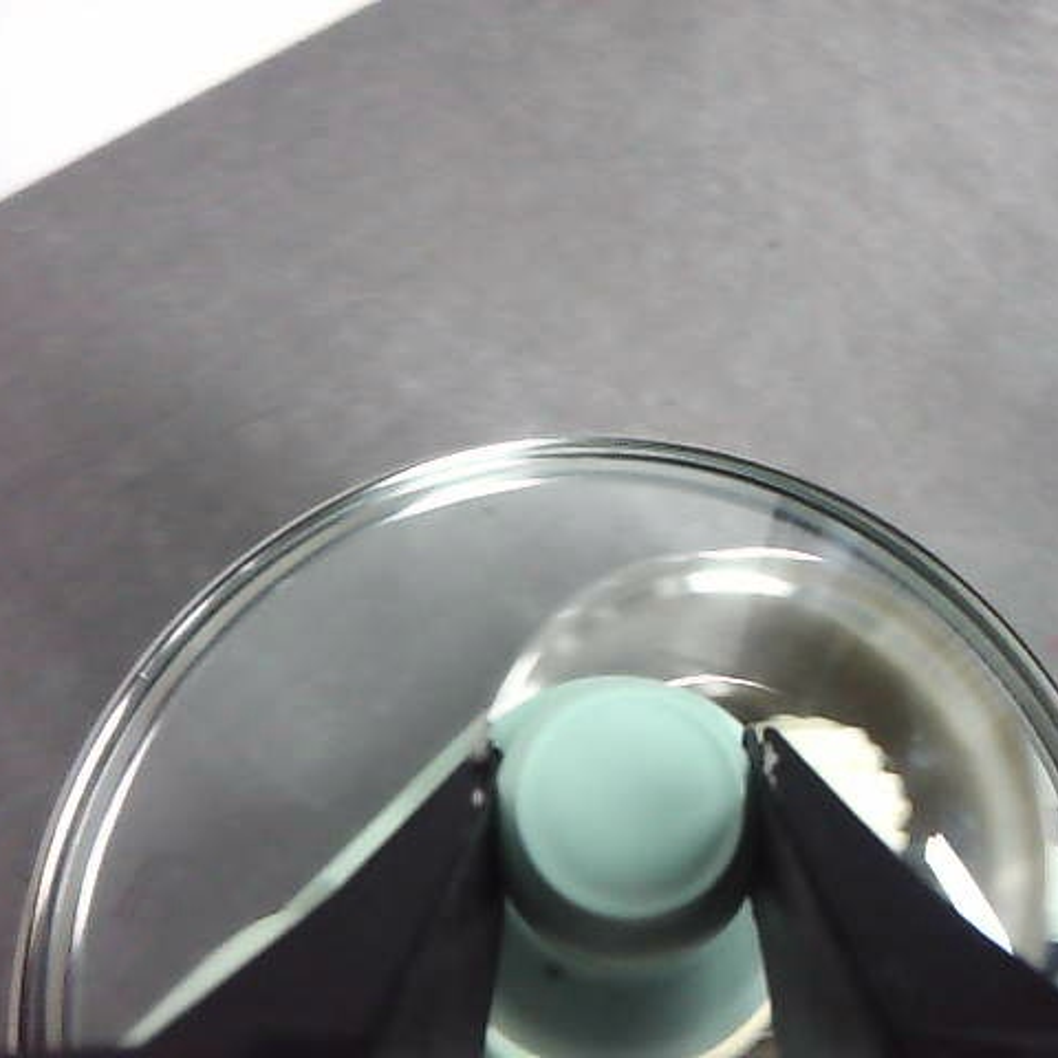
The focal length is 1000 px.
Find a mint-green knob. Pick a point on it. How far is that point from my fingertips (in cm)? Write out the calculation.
Where the fingertips would meet: at (635, 770), depth ≈ 12.3 cm
Mint-green knob: at (622, 776), depth ≈ 10.8 cm
Forward = object depth - fingertip depth = 10.8 - 12.3 = -1.5 cm
Right of the fingertips ≈ -0.1 cm
Down from the fingertips ≈ -0.3 cm
Total distance = √(forward² + right² + down²) = √((-1.5)² + (-0.1)² + (-0.3)²) = 1.5 cm
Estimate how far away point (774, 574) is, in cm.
17.7
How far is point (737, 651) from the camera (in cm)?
17.7
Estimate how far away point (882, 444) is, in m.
0.50
